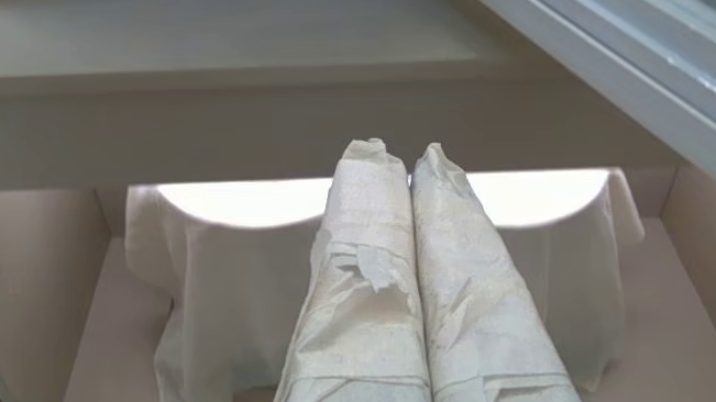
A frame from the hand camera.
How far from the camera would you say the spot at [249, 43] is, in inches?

Looks like 18.9 in.

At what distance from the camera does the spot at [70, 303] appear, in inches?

Somewhere near 34.2 in.

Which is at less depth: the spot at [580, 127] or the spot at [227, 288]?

It's the spot at [580, 127].

